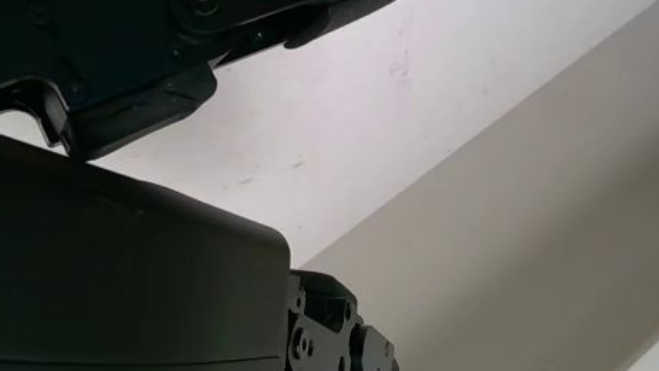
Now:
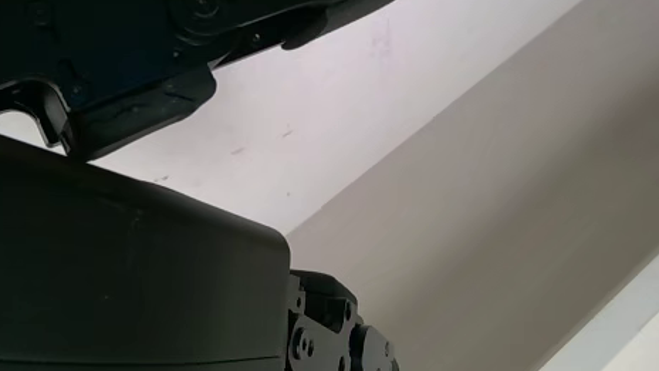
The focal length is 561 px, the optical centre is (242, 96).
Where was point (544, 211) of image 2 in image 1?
[569, 253]
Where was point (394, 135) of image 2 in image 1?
[411, 168]
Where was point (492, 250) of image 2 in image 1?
[512, 293]
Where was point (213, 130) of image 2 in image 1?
[220, 157]
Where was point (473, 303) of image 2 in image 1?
[492, 348]
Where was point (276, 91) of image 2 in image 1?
[287, 119]
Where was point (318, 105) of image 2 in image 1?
[331, 135]
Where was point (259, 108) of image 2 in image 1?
[269, 136]
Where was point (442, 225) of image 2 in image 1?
[460, 264]
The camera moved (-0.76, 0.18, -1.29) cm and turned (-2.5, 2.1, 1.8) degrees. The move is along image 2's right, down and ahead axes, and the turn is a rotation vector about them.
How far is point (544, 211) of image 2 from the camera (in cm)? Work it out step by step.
Match in image 1: (569, 253)
Lens distortion: small
Without the rotation = (569, 253) rotated by (2.5, -2.1, -1.8) degrees = (543, 214)
Shift in y = 214 − 211 = 3 px, too small to triangulate
Estimated depth ≈ 66.0 cm
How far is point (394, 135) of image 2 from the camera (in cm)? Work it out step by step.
Match in image 1: (411, 168)
Lens distortion: small
Without the rotation = (411, 168) rotated by (2.5, -2.1, -1.8) degrees = (390, 138)
Shift in x = 390 − 394 = -4 px, too small to triangulate
Estimated depth ≈ 62.4 cm
